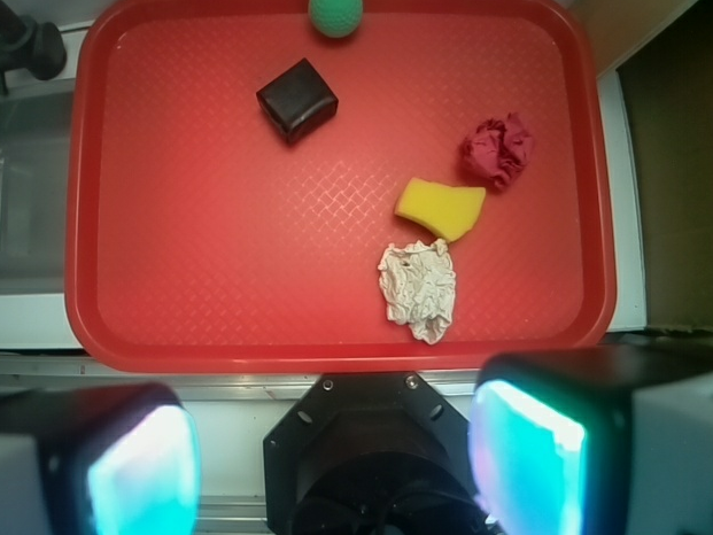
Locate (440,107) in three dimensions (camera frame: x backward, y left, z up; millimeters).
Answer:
(-301, -66, 127)

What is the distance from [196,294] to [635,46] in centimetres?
37.8

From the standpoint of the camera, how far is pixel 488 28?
1.017 ft

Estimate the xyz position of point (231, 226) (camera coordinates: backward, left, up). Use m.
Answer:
(-0.281, 0.094, 0.031)

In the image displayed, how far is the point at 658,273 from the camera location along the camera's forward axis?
303 millimetres

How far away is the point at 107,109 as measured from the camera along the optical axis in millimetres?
282

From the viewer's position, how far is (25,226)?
27.2 centimetres

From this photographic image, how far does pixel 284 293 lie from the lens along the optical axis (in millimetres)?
280

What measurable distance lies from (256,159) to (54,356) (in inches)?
8.57

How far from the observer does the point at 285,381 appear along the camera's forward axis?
0.274 m

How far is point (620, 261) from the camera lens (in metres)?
0.312

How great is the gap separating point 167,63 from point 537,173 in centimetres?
30.9

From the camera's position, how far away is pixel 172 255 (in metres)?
0.276

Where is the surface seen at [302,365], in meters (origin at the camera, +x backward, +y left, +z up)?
(-0.261, 0.037, -0.068)

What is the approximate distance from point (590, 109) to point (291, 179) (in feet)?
0.804

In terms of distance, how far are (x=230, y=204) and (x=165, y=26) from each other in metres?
0.162

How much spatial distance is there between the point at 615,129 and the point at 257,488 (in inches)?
16.32

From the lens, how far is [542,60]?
1.021ft
